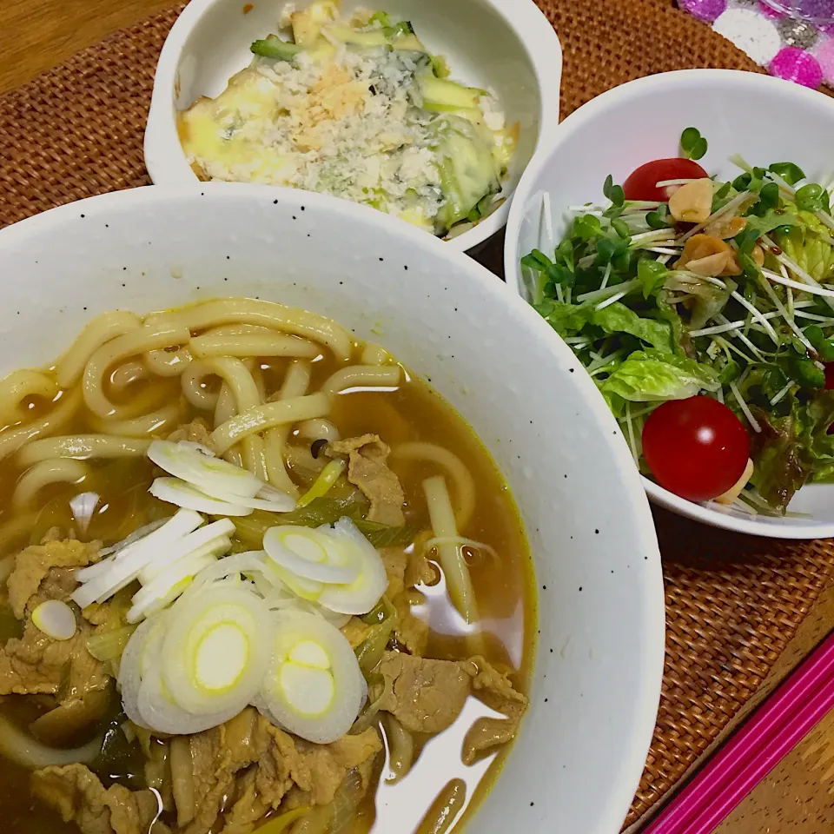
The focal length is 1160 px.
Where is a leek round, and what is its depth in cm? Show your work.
Position in the image: (311, 678)
Endpoints: (295, 611), (327, 743)
Apparent span = √((327 − 295)² + (743 − 611)²) = 136 px
True span ≈ 2.9 cm
Distance from the camera = focal length × true span ÷ apparent span = 1160 × 2.9 ÷ 136 = 24.7 cm
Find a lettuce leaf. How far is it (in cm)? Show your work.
Position in the image: (657, 379)
Endpoints: (599, 385), (715, 373)
Apparent span = √((715 − 599)² + (385 − 373)²) = 117 px
True span ≈ 3.0 cm
Distance from the camera = focal length × true span ÷ apparent span = 1160 × 3.0 ÷ 117 = 29.7 cm
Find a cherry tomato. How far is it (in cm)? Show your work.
Position in the image: (695, 447)
Endpoints: (648, 419), (741, 475)
Apparent span = √((741 − 648)² + (475 − 419)²) = 109 px
True span ≈ 2.8 cm
Distance from the camera = focal length × true span ÷ apparent span = 1160 × 2.8 ÷ 109 = 29.8 cm
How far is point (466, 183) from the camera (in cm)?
33.0
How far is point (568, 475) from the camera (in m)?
0.254
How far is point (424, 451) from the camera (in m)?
0.289
